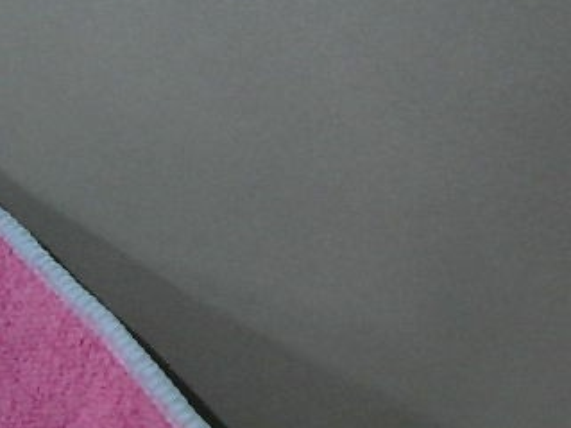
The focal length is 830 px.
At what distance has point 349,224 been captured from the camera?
20.7 centimetres

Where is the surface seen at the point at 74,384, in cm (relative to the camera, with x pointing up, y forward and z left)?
(-4.7, 22.8, 5.8)

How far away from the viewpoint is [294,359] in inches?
8.28

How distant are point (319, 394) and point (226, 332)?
2.9 centimetres

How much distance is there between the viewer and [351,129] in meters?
0.207

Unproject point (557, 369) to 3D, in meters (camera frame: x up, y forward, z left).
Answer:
(-0.037, 0.193, -0.064)

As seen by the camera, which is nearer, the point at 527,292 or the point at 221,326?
the point at 527,292

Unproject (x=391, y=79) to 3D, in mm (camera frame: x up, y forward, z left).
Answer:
(33, 204, -26)

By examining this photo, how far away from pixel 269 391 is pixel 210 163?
6.1cm

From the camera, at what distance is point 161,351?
0.220 metres

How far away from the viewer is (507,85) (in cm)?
19.7

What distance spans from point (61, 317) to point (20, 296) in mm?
14

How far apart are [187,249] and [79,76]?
0.185 ft

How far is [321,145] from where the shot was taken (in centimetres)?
20.9

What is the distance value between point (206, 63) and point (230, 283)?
58 millimetres

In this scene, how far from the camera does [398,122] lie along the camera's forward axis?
0.204 metres

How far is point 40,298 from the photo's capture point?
22.7 centimetres

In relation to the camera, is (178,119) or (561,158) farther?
(178,119)

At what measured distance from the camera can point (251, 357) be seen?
8.40 inches

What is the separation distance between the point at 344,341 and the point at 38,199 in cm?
9.3
